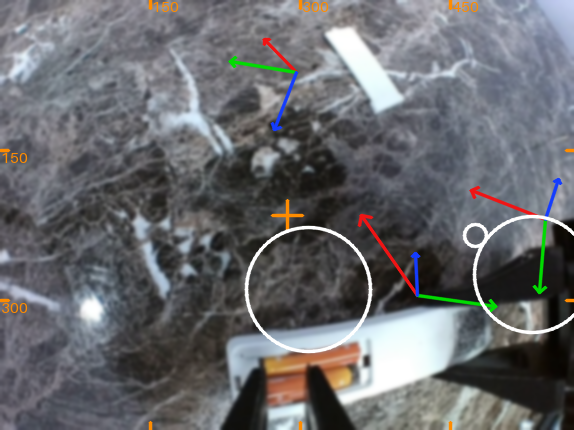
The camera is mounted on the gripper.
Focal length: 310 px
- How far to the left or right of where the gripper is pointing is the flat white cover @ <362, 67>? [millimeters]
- Best guess: 48 mm to the right.
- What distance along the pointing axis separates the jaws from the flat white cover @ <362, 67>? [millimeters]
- 131 mm forward.
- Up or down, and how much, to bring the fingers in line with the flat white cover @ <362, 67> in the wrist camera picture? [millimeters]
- Moving 102 mm up aligns it.
